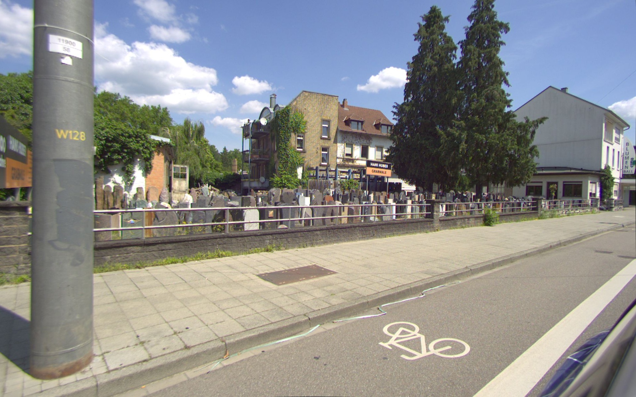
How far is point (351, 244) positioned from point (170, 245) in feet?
13.3

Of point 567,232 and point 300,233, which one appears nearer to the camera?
point 300,233

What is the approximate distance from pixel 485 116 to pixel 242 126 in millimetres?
30270

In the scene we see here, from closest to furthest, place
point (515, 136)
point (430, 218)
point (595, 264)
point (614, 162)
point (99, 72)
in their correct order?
point (99, 72) → point (595, 264) → point (430, 218) → point (515, 136) → point (614, 162)

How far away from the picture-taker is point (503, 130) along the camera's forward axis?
22790 millimetres

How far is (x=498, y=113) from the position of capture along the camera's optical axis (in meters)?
21.5

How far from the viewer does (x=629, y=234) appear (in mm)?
12543

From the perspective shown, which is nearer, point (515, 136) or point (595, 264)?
point (595, 264)

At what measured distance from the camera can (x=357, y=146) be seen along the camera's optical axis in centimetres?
4053

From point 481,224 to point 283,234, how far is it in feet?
31.5

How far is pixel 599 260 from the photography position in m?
7.54

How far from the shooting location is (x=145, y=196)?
15.9 metres

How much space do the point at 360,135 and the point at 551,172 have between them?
20.5 meters

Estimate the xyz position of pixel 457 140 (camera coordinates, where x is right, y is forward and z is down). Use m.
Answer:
(10.36, 23.60, -3.74)

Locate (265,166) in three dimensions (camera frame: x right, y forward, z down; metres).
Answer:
(-5.88, 40.43, -3.35)

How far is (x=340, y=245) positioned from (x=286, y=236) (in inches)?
55.2

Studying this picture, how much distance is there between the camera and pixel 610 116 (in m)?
36.0

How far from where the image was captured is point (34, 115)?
11296 mm

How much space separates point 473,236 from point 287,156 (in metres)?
28.2

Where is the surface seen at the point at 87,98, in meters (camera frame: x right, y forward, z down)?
(-1.73, 2.52, -0.71)

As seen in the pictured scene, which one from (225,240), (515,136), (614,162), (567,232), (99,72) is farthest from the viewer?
(614,162)

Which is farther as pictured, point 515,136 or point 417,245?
point 515,136

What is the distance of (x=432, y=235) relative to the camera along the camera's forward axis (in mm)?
9967
